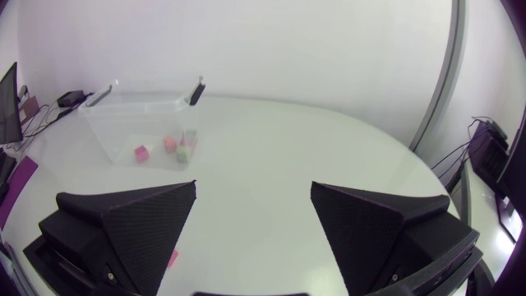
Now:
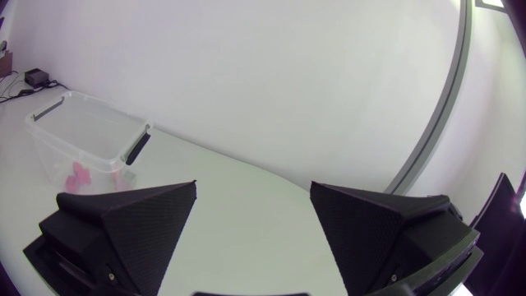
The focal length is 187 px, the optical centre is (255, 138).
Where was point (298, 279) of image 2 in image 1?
hidden
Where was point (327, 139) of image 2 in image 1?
[364, 66]
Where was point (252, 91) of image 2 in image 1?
[283, 36]
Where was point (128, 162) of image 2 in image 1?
[191, 103]
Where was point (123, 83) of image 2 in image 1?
[161, 66]
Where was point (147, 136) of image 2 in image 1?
[202, 86]
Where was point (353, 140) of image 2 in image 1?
[388, 63]
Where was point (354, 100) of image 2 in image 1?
[377, 25]
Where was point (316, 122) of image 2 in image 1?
[349, 52]
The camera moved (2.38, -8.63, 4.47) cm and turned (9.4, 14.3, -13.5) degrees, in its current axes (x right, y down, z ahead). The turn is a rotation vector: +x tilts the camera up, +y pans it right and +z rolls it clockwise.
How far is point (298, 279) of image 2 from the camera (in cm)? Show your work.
Same point in image 1: hidden, so can't triangulate
Depth by eye ≈ 33.2 cm
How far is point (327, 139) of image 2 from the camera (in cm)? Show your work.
Same point in image 1: (364, 66)
Lens distortion: too large to triangulate
Depth by eye ≈ 65.7 cm
